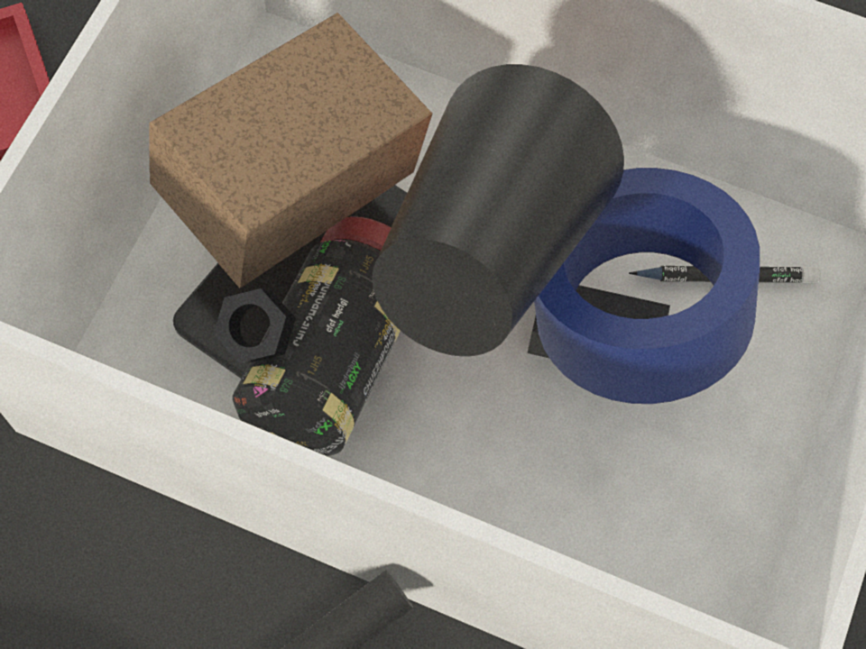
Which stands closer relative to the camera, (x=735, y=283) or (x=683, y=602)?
(x=735, y=283)

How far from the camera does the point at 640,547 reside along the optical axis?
71.5 centimetres

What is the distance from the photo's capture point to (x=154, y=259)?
0.772 meters

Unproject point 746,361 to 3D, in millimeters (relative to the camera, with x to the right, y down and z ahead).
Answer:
(171, 20, 756)

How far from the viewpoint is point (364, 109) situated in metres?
0.684

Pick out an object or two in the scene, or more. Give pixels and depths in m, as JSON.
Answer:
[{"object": "pen", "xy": [764, 277], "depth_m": 0.767}]

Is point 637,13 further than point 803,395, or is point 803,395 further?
point 803,395

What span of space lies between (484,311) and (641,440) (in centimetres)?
20.2

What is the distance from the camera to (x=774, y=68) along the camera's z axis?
691 millimetres

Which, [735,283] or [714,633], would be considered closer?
[714,633]

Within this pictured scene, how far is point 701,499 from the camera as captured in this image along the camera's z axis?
0.725 meters

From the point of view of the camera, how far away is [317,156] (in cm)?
66.7

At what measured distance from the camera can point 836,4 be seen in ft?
2.795

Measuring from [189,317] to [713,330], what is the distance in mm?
286

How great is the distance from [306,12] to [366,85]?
15.0 centimetres

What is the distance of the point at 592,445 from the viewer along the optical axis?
0.735 metres

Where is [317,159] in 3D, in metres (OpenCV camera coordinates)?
(-0.056, -0.080, 0.667)

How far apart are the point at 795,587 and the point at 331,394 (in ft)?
0.767
